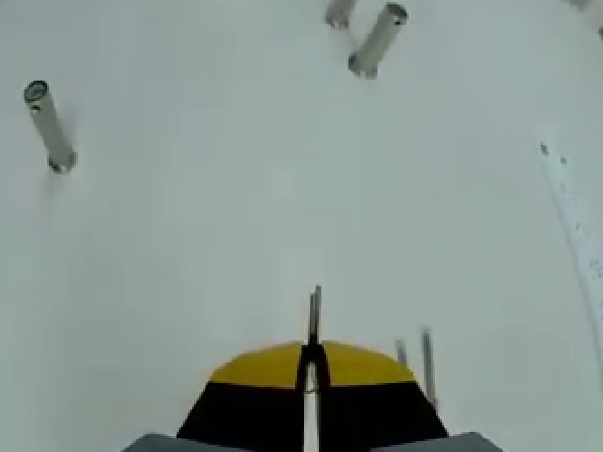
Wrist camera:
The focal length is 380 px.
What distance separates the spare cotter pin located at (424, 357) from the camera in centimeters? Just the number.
21.6
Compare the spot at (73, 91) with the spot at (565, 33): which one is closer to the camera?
spot at (73, 91)
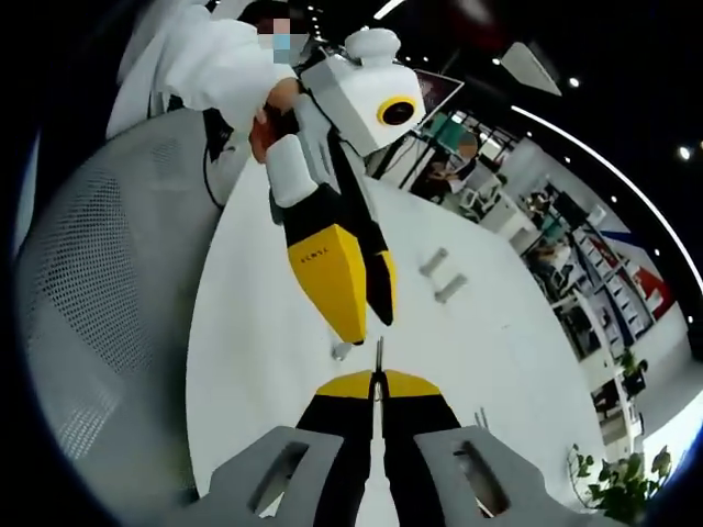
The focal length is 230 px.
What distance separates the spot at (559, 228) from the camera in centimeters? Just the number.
290.9
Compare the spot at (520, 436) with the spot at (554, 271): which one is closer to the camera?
spot at (520, 436)
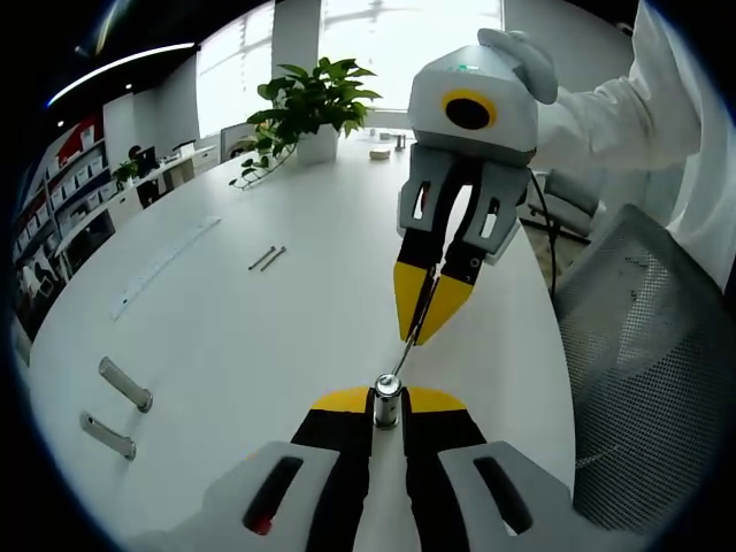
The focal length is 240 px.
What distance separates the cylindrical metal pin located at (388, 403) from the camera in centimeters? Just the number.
11.7
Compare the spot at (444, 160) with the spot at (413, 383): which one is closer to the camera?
spot at (444, 160)
